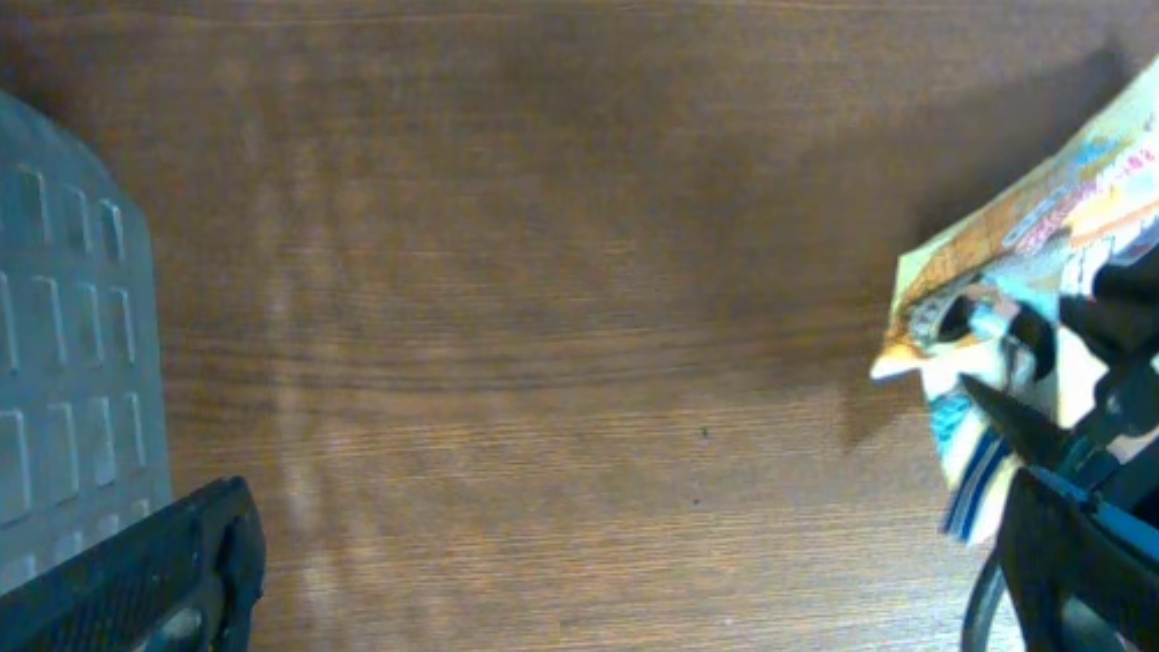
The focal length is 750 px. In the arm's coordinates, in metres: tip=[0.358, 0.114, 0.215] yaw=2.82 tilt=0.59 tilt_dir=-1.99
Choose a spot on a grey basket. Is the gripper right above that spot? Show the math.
Grey basket: pixel (28, 419)
Going straight down, the gripper lands at: (598, 399)
Gap right in the image ≈ -0.165 m
Gap up in the image ≈ -0.001 m
Image right, in the arm's axes = (cos(yaw), sin(yaw)) = (cos(2.82), sin(2.82)) = (-0.949, 0.316)
Image up, in the arm's axes = (-sin(yaw), cos(yaw)) = (-0.316, -0.949)
Move = gap right × image right + gap up × image up = -0.165 × (-0.949, 0.316) + (-0.001) × (-0.316, -0.949) = (0.157, -0.051) m
New position = tip + move = (0.358, 0.114) + (0.157, -0.051) = (0.515, 0.063) m
Distance to move = √(0.157² + (-0.051)²) = 0.165 m
Lined up (within 0.02 m)? 0.165 ≥ 0.02, so no
